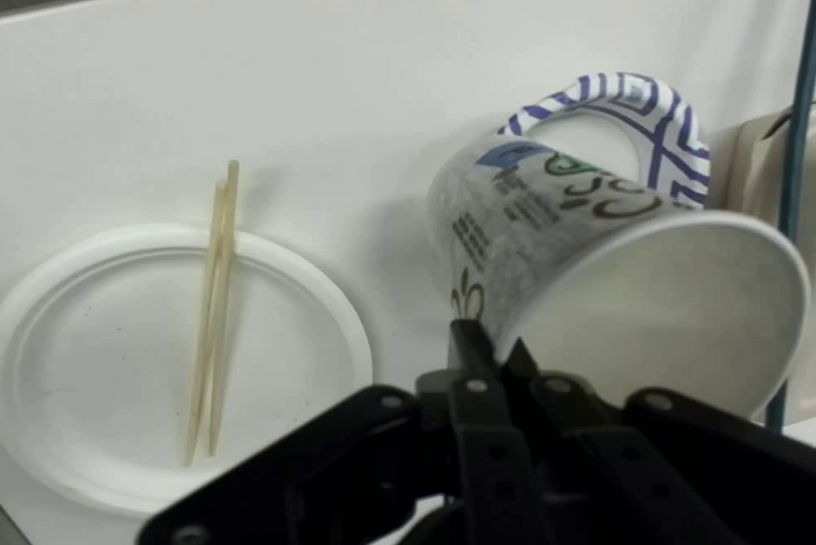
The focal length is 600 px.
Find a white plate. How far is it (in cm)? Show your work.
Pixel: (85, 357)
Edge pixels: (4, 446), (307, 261)
Span in pixels = √((307 - 4)² + (446 - 261)²) = 355 px
Real span ≈ 22.1 cm
Distance from the camera = focal length × real span / span in pixels = 600 × 22.1 / 355 = 37.4 cm
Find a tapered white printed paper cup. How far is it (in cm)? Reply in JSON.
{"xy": [648, 289], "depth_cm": 19.9}
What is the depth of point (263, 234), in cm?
34.4
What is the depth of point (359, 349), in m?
0.38
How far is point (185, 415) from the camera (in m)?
0.39
